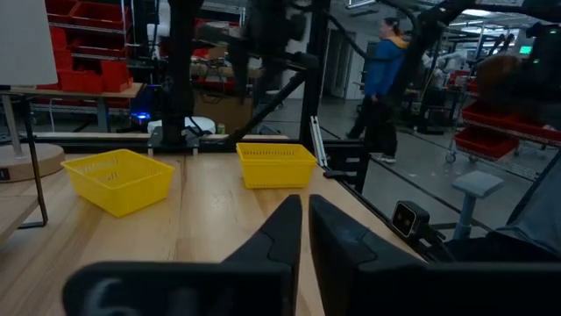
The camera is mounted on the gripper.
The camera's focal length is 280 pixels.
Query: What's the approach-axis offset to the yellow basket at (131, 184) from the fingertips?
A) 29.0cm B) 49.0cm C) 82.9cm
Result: A)
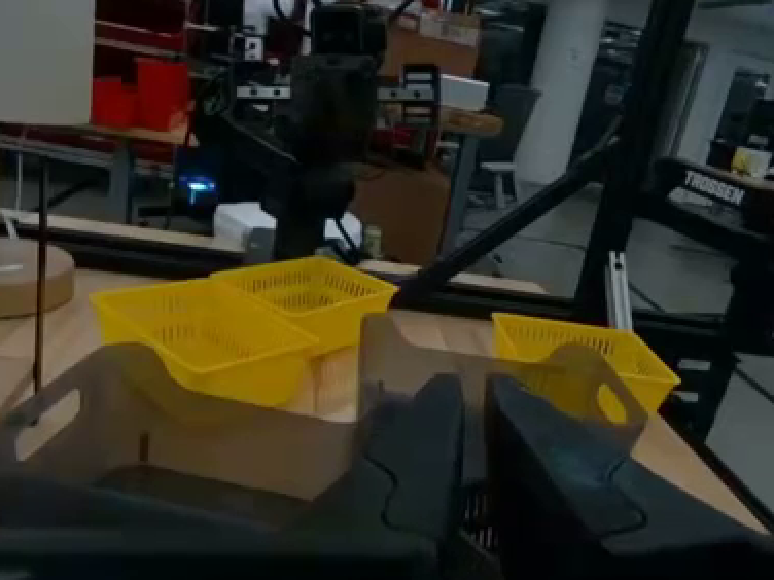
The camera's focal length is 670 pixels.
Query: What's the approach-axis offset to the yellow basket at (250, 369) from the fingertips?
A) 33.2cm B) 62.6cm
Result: A)
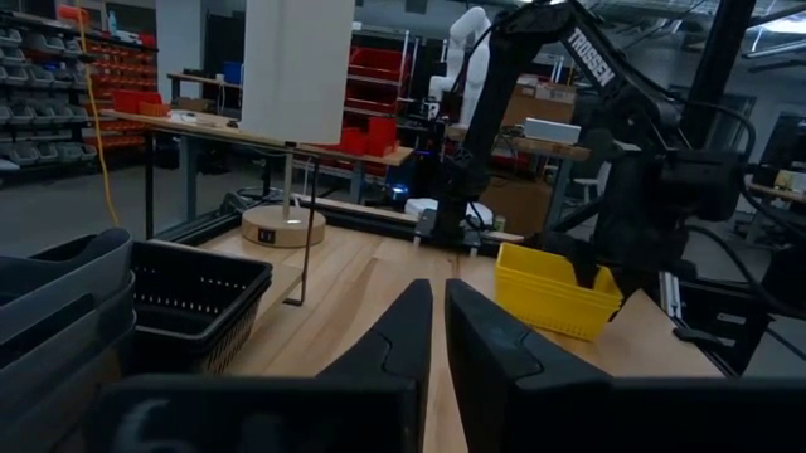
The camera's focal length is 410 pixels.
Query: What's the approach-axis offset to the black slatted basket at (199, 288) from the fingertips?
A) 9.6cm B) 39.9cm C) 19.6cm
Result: C)
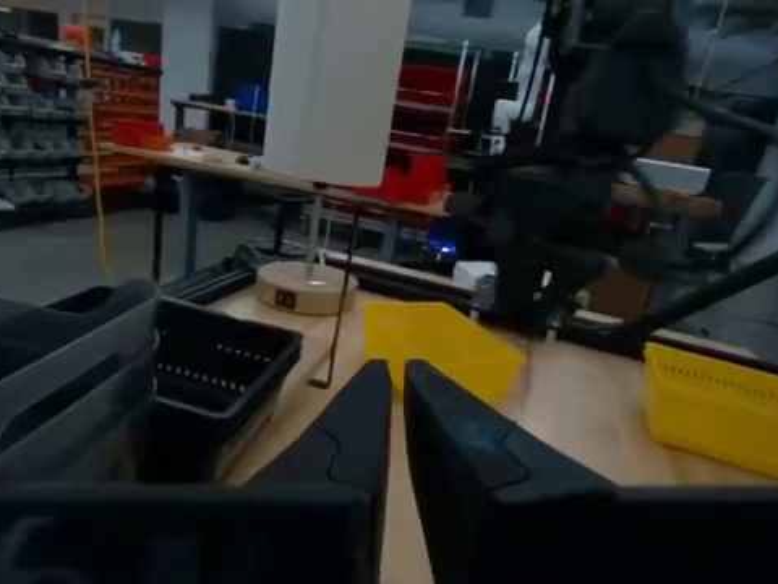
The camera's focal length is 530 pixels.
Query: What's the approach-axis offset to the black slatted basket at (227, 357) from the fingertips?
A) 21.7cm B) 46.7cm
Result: A)
